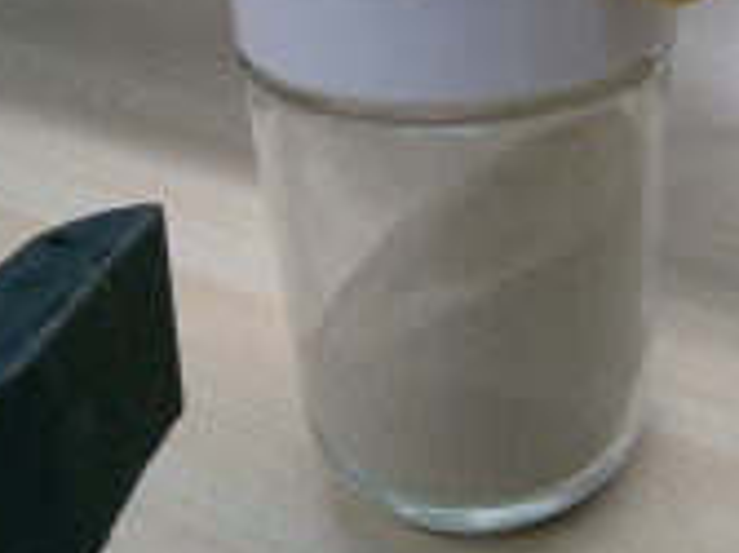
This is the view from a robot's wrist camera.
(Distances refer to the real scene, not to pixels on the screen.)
straight-line distance pixel (413,68) to pixel (665,249): 0.171 m
depth to pixel (307,59): 0.159 m
pixel (665,249) camera distance: 0.296 m
nearer of pixel (555,2) and pixel (710,214): pixel (555,2)
pixel (674,245) range from camera: 0.298 m
viewer distance to pixel (435,426): 0.198 m
depth reading for pixel (413,68): 0.151 m
